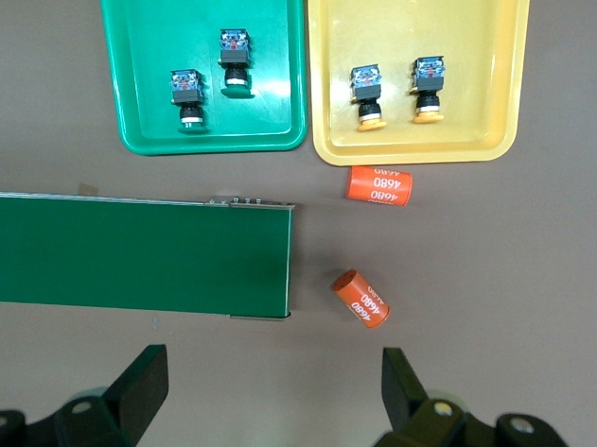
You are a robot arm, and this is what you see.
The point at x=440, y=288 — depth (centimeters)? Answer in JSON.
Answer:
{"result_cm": 55.1}
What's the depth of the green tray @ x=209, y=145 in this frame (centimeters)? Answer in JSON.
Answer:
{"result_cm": 49.6}
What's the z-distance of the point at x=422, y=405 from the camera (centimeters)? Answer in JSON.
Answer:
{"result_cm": 10.8}
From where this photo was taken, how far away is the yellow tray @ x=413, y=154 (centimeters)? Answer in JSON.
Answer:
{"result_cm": 48.8}
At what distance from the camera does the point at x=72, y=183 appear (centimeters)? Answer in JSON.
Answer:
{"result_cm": 53.6}
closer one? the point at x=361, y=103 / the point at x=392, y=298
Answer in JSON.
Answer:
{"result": "point at x=361, y=103"}
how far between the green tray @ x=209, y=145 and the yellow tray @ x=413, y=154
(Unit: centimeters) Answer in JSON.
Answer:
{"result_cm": 27.5}
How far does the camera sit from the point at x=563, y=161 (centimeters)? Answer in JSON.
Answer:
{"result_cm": 50.0}
